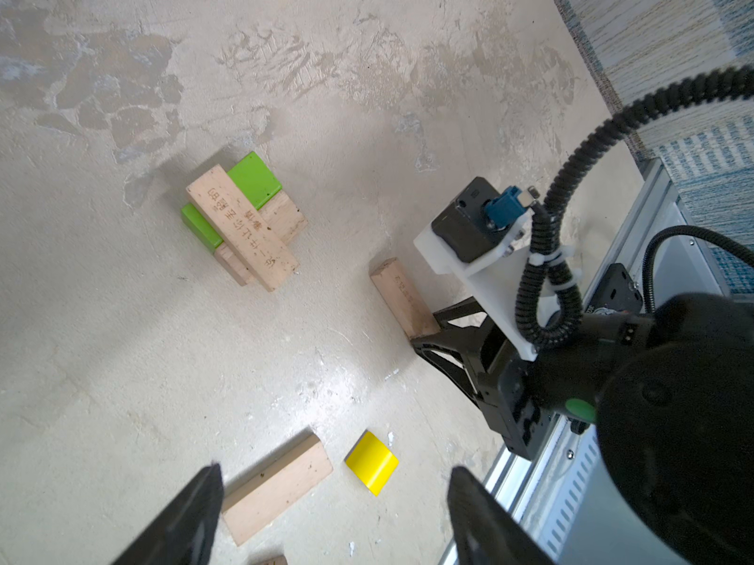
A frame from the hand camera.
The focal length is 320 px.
Suppose the lime-green brick @ [251, 175] moved straight down the image without any sideways drift. Would it end up in the left half of the frame?
Yes.
In photo terms, if a rope tied to the lime-green brick @ [251, 175] is pulled leftwards, does the lime-green brick @ [251, 175] move toward the centre or away from the centre?
Away from the centre.
